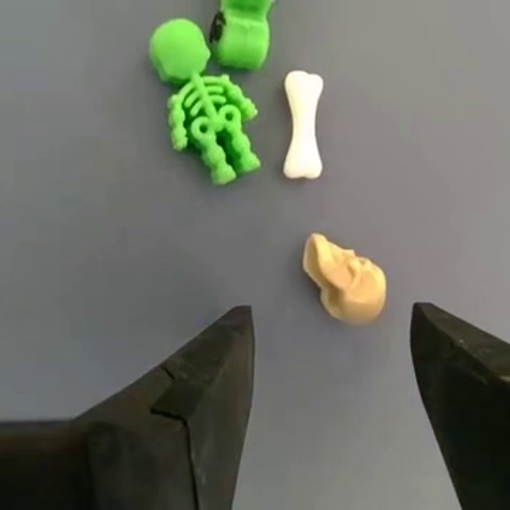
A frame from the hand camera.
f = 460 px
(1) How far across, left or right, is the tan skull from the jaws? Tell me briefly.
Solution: From here, 0.4 cm to the right.
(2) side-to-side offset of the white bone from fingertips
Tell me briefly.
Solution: 0.6 cm to the left, roughly.
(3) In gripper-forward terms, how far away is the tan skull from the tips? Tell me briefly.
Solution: Around 0.5 cm forward.
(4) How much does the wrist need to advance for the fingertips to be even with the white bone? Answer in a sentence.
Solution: I'd say 1.7 cm.
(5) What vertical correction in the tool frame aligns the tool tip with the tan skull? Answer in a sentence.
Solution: That's 1.2 cm up, gripper frame.
